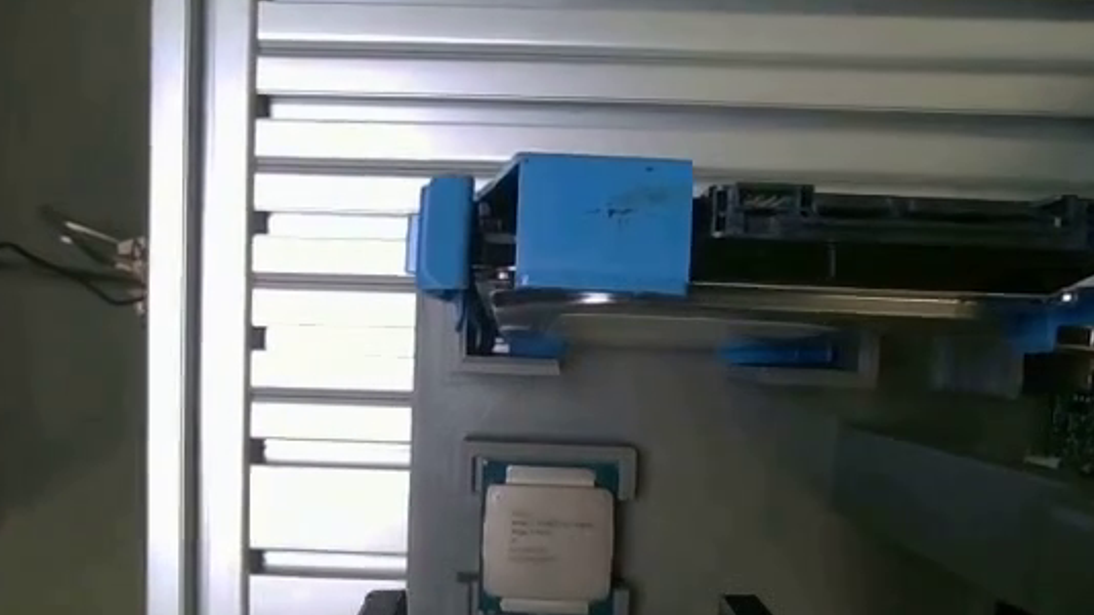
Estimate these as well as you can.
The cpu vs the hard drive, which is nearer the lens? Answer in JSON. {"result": "hard drive"}
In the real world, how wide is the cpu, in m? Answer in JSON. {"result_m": 0.043}
